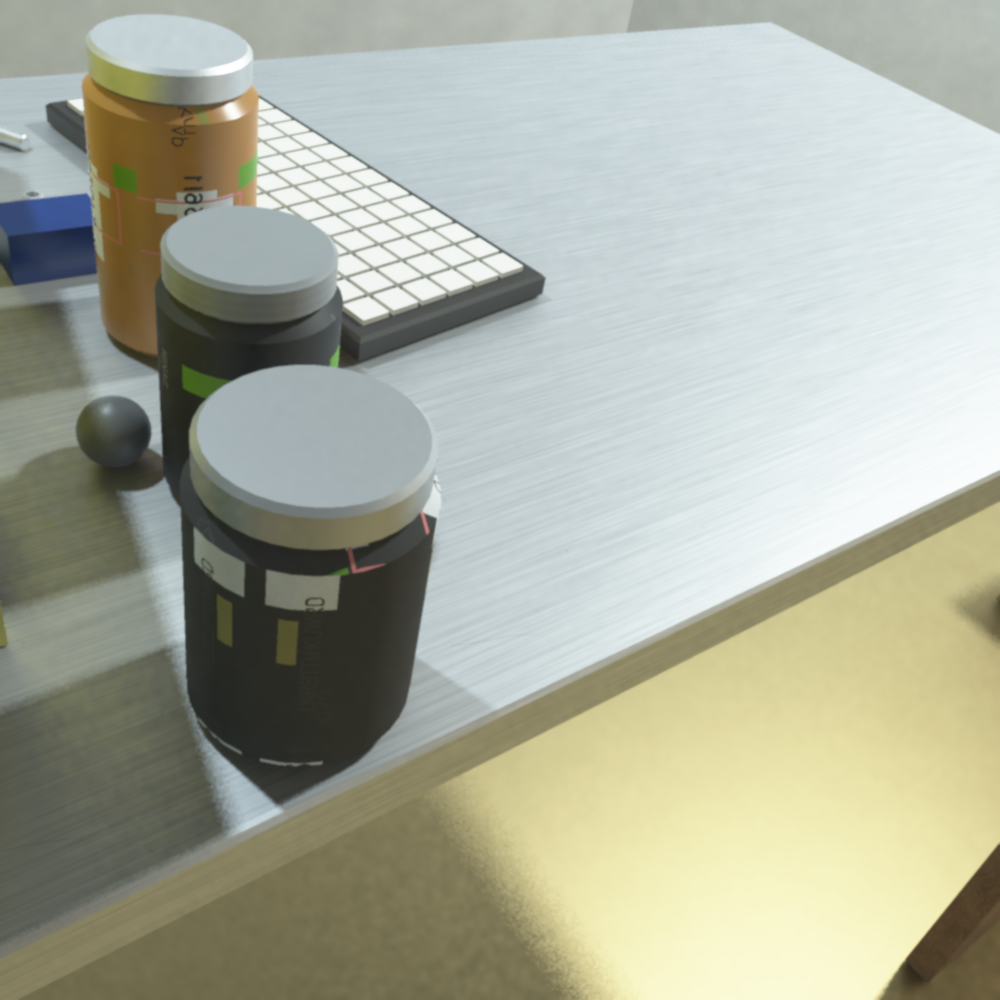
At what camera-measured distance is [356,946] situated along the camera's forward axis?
110.1 cm

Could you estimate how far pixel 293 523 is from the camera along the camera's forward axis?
282mm

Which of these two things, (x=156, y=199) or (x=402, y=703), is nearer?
(x=402, y=703)

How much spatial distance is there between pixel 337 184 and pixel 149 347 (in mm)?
190

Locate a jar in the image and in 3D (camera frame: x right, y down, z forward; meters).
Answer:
[305,560], at (-0.052, 0.016, 0.291)

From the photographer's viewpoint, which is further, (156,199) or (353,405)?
(156,199)

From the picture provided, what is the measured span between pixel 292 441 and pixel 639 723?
1.14m

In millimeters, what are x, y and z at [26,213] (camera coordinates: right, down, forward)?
(-230, -139, 533)

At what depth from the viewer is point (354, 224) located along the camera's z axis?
60.0cm

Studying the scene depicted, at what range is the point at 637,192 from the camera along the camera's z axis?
0.73 m

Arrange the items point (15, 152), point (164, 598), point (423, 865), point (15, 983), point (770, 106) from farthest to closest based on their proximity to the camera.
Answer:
point (423, 865)
point (770, 106)
point (15, 152)
point (164, 598)
point (15, 983)

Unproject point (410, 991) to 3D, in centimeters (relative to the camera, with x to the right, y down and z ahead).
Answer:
(-8.8, 48.2, 107.5)

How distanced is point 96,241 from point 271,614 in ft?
0.85

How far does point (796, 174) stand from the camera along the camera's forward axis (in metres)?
0.81

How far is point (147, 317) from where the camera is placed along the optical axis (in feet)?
1.59

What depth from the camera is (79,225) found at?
1.748 feet

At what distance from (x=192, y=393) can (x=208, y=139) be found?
11.8 centimetres

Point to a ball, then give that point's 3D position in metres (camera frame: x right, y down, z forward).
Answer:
(113, 431), at (-0.150, -0.027, 0.426)

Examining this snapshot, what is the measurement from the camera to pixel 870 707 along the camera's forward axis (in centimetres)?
146.4
